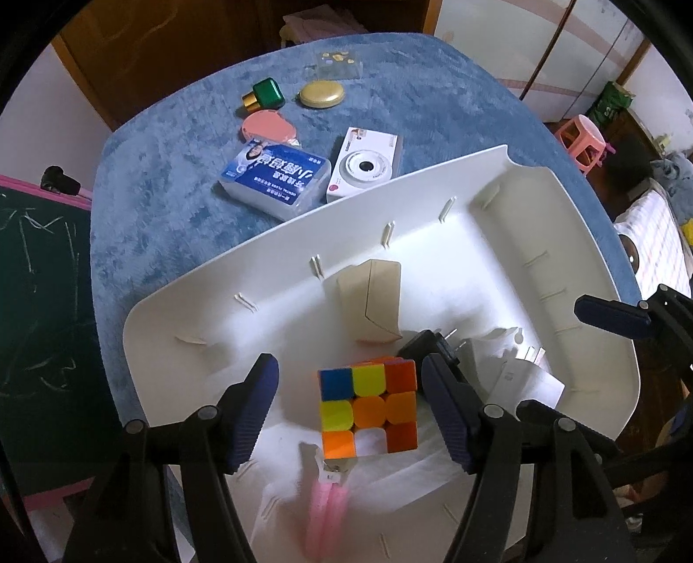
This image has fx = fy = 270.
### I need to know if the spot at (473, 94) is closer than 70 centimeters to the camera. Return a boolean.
True

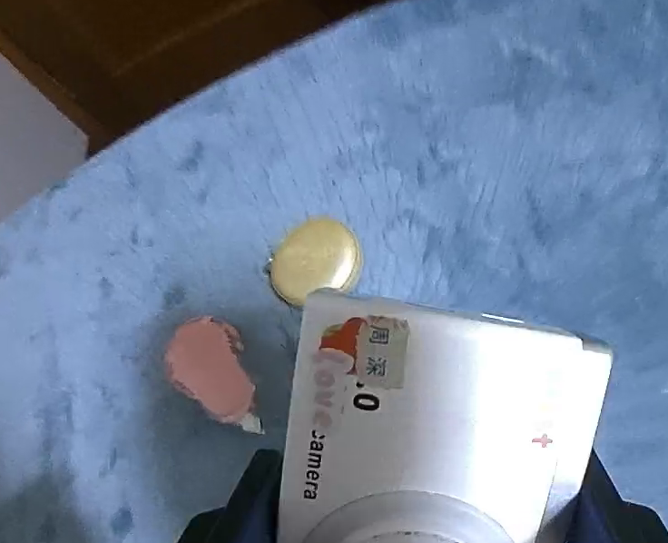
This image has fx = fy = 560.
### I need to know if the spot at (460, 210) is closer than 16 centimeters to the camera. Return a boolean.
False

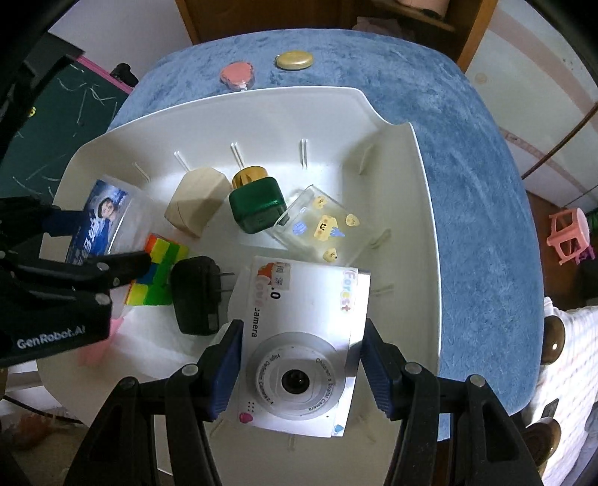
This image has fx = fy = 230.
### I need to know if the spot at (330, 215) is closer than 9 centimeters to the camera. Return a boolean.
False

